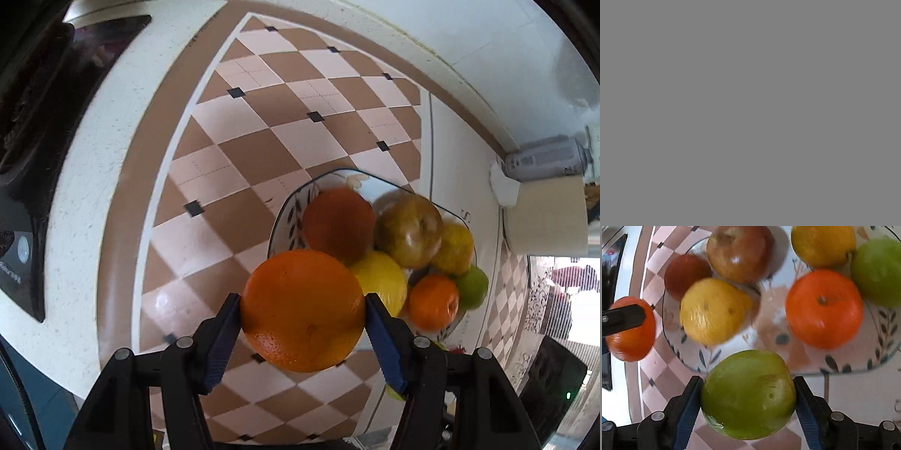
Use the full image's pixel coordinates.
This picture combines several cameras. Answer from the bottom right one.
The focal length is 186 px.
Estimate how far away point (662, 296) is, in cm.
26.8
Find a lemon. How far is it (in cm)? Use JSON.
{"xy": [712, 311], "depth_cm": 14.4}
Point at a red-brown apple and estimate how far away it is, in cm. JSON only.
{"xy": [741, 250], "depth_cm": 14.0}
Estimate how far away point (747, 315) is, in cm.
19.3
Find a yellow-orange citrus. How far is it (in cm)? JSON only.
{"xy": [823, 236], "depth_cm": 11.6}
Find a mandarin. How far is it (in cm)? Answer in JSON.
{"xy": [823, 308], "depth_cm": 11.6}
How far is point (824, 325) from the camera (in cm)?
11.8
